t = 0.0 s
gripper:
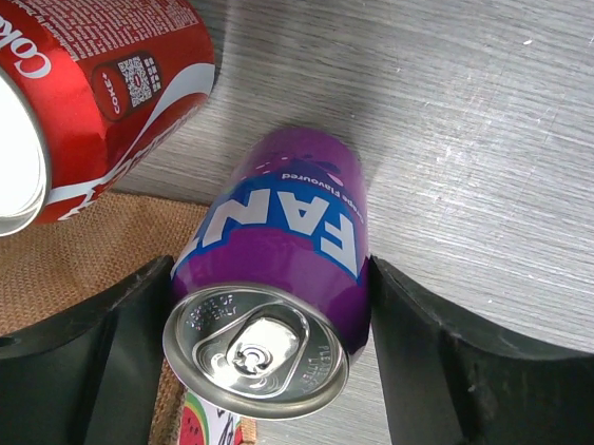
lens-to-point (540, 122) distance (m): 0.18
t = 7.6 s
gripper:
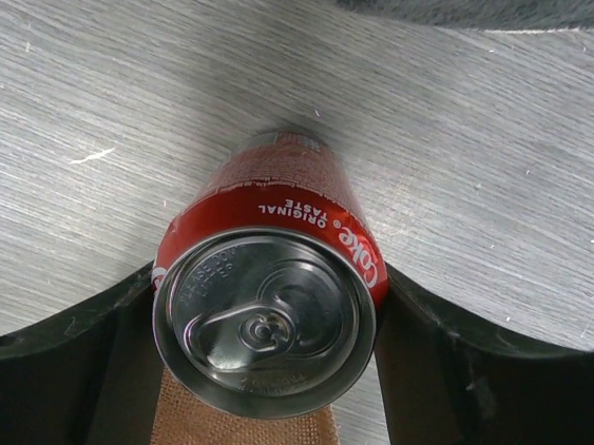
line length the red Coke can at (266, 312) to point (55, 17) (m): 0.17
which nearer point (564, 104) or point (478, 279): point (564, 104)
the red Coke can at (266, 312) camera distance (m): 0.10
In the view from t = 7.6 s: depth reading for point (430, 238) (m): 0.22
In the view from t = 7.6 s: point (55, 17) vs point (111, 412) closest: point (111, 412)
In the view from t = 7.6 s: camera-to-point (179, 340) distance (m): 0.10
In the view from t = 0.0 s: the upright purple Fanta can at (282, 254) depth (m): 0.11
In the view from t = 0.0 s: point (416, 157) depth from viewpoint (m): 0.20
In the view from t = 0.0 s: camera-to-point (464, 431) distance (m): 0.07
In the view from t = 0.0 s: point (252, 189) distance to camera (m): 0.14
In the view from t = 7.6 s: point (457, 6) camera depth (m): 0.07
